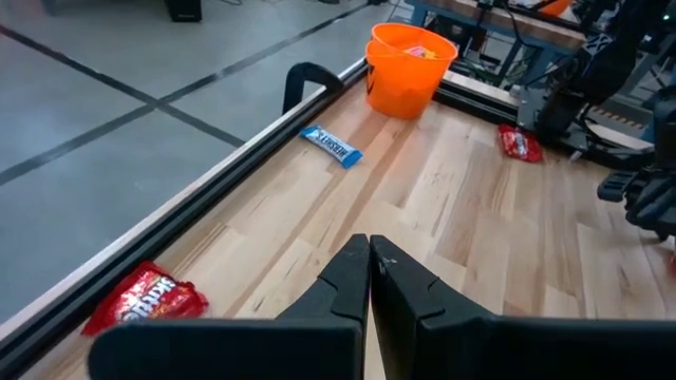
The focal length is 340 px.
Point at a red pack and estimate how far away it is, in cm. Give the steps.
Position in the image: (520, 144)
Edge pixels: (500, 138), (540, 150)
Span in the image = sqrt((540 - 500)^2 + (150 - 138)^2) = 42 px
Real span: about 7.4 cm
Distance = focal length * real span / span in the image = 340 * 7.4 / 42 = 59.9 cm
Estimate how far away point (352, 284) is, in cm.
7.1
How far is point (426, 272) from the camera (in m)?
0.077
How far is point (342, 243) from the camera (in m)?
0.373
